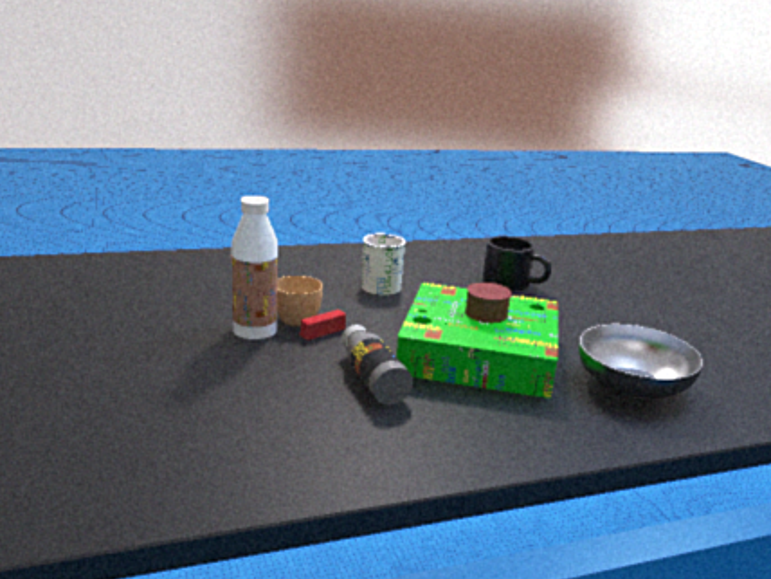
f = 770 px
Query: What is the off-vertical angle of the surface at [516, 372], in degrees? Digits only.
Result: 0
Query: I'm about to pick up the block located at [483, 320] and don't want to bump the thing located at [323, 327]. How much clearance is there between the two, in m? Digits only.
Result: 0.08
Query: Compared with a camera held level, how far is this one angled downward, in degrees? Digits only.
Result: 22
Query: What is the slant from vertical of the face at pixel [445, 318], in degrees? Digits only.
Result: 90
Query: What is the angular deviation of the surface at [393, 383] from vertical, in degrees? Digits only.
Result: 0
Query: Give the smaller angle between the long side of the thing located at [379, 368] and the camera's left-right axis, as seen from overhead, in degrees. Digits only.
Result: 68
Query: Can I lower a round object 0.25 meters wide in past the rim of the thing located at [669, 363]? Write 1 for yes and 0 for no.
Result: 0
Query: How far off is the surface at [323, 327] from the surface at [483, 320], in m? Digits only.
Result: 0.19
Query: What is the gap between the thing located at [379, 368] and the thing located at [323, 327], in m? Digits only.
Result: 0.05
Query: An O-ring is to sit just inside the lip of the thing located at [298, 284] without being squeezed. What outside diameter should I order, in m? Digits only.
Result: 0.06
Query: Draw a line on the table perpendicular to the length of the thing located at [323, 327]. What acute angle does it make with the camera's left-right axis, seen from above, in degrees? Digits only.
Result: 47
